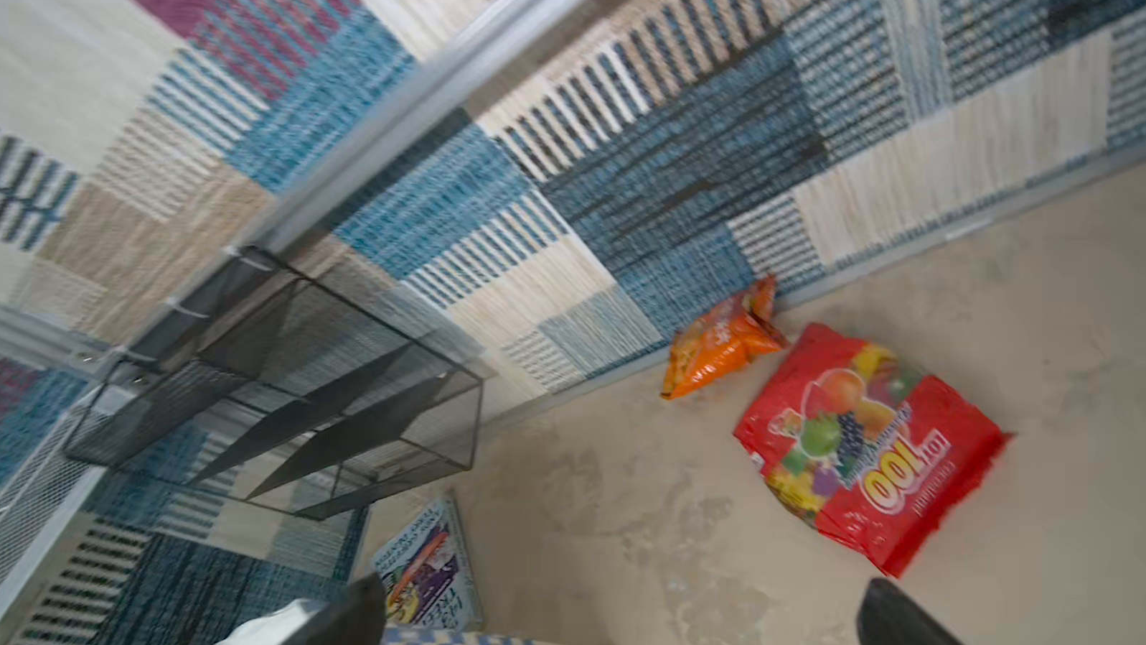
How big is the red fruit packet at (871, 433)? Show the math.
Actual span ≈ 14.1 cm
Edge pixels: (808, 523), (917, 371)
Apparent span = √((917 - 808)² + (523 - 371)²) = 187 px
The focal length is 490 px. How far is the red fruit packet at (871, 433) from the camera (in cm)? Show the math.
Distance from the camera = focal length · actual span / apparent span = 490 · 14.1 / 187 = 36.9 cm
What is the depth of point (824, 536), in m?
0.406
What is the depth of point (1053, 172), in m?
0.460
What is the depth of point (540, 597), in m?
0.535
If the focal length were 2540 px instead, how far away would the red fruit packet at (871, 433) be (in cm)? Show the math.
Distance from the camera = focal length · actual span / apparent span = 2540 · 14.1 / 187 = 191.5 cm
